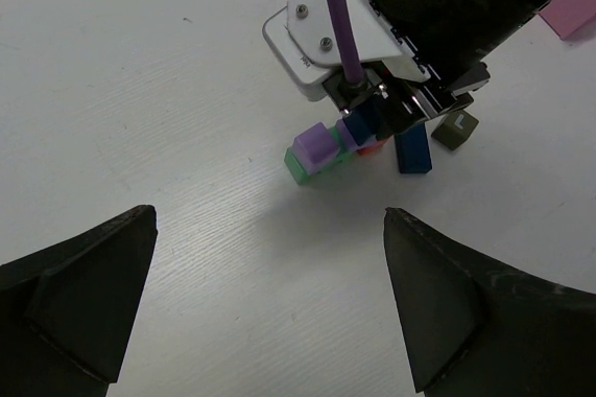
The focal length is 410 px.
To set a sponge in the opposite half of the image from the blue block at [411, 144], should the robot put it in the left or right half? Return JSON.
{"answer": "left"}
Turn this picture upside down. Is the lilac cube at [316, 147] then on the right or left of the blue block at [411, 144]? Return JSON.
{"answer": "right"}
